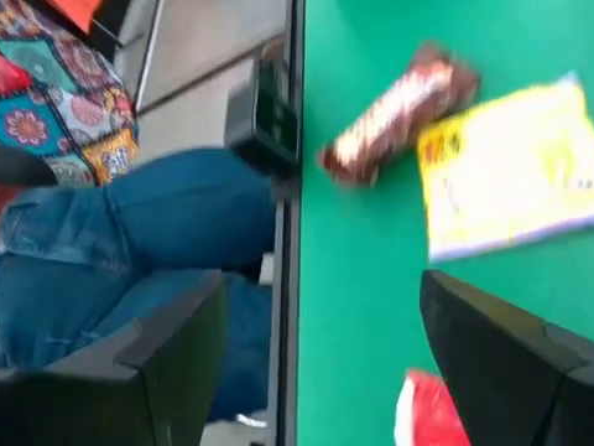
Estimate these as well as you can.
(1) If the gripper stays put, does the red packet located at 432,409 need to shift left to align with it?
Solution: yes
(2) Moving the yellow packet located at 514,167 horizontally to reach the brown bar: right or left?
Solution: left
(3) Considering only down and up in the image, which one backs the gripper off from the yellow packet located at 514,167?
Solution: down
